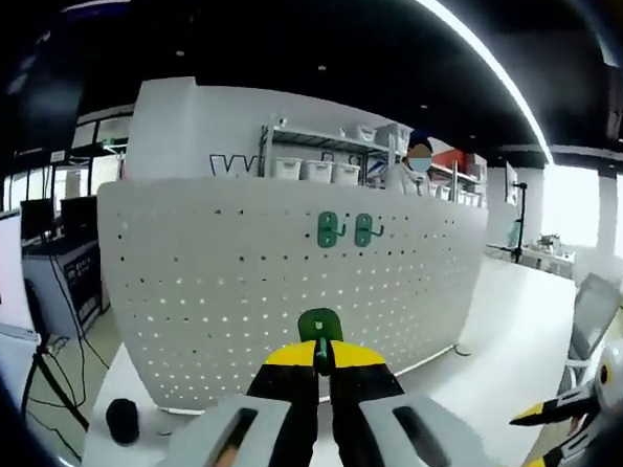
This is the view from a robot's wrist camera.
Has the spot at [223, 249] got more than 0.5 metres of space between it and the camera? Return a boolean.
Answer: False
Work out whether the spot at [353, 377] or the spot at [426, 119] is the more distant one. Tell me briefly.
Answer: Looks like the spot at [426, 119].
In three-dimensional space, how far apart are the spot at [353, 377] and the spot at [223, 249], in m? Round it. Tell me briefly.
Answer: Best guess: 0.2 metres.
